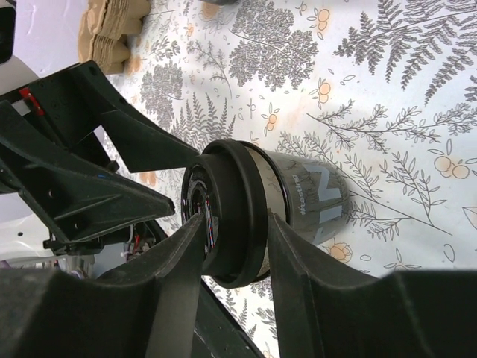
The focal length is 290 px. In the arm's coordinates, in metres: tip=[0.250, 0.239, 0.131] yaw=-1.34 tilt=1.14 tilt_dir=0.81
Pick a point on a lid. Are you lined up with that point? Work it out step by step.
Lid: at (238, 209)
Where the gripper would land if it went straight down: (236, 219)
Offset right in the picture ≈ 0.002 m
Offset up in the picture ≈ 0.006 m
Picture right, in the arm's axes = (cos(yaw), sin(yaw)) = (cos(-1.34), sin(-1.34)) = (0.229, -0.973)
Picture up, in the arm's axes = (-sin(yaw), cos(yaw)) = (0.973, 0.229)
Move = offset right * picture right + offset up * picture up = 0.002 * (0.229, -0.973) + 0.006 * (0.973, 0.229) = (0.006, -0.001) m
Target = tip + move = (0.250, 0.239) + (0.006, -0.001) = (0.256, 0.238) m
Length of the move = sqrt(0.006^2 + (-0.001)^2) = 0.006 m
Lined up (within 0.02 m)? 0.006 < 0.02, so yes
